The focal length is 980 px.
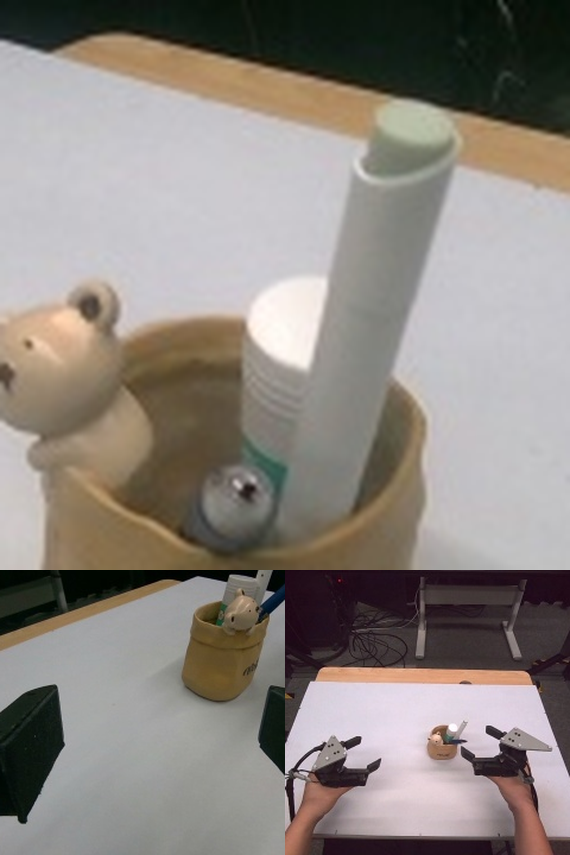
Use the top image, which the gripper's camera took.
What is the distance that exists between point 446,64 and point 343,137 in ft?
3.975

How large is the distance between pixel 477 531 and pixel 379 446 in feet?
0.262

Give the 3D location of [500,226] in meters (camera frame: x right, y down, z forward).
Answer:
(0.088, -0.024, 0.414)

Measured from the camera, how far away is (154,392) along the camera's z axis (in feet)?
0.745

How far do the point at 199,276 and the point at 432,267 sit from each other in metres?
0.092

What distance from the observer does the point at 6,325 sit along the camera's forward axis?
0.182m

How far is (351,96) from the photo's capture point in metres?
0.591

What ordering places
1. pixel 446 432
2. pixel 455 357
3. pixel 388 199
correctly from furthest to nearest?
1. pixel 455 357
2. pixel 446 432
3. pixel 388 199

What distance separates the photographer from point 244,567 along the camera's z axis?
0.541 feet

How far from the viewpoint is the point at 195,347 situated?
225 millimetres

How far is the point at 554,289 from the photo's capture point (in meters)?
0.374

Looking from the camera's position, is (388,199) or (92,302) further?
(92,302)

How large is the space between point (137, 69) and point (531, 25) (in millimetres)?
1594

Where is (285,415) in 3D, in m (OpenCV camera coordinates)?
(0.000, 0.023, 0.174)

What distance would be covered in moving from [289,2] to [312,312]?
145.0 centimetres

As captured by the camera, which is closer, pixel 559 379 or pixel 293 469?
pixel 293 469

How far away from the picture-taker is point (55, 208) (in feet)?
1.442

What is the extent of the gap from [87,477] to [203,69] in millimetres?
494

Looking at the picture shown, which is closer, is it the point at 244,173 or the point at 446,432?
the point at 446,432

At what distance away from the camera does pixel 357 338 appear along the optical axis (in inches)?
5.60

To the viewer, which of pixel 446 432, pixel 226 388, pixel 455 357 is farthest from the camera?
pixel 455 357

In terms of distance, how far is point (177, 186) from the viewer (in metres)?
0.457

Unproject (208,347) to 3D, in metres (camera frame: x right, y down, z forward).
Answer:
(-0.018, 0.015, 0.225)
